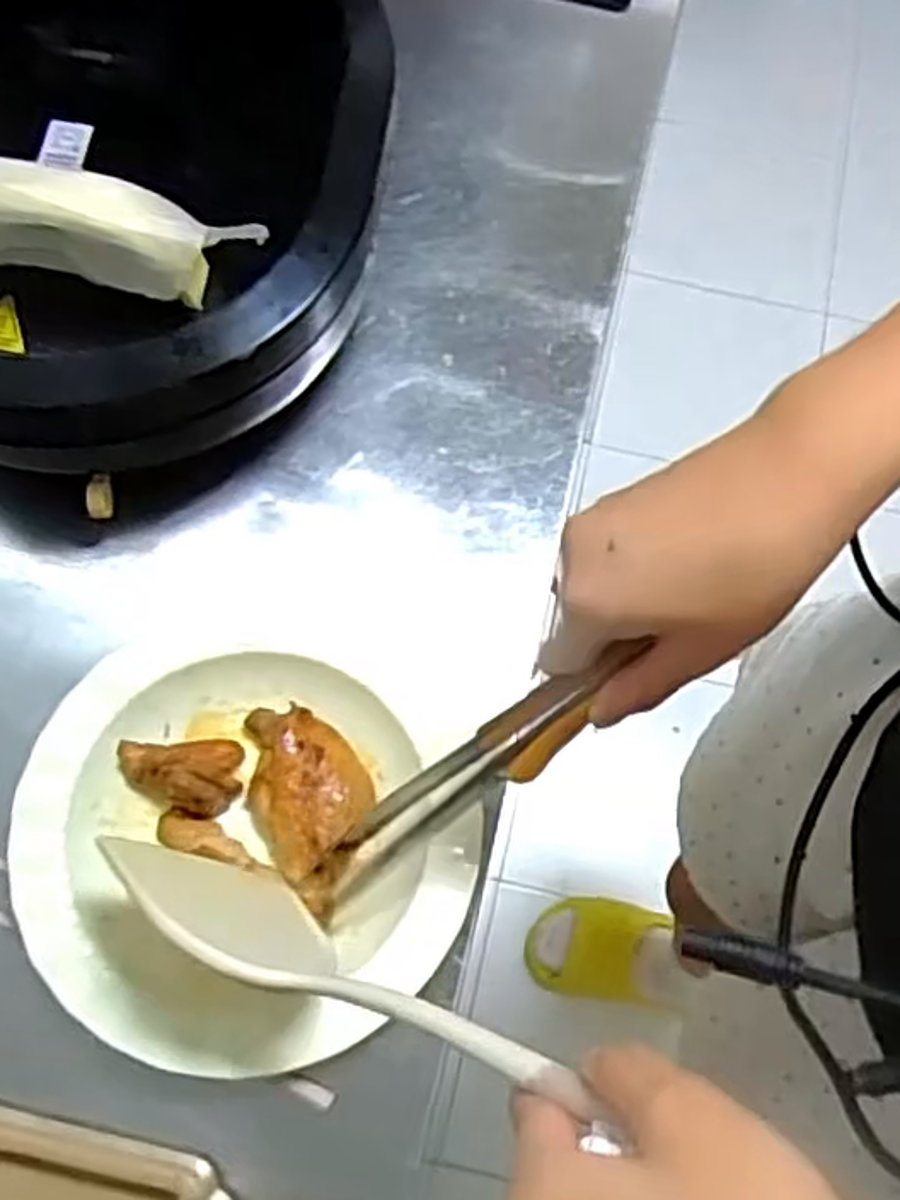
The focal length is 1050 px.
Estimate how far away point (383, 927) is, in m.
0.455
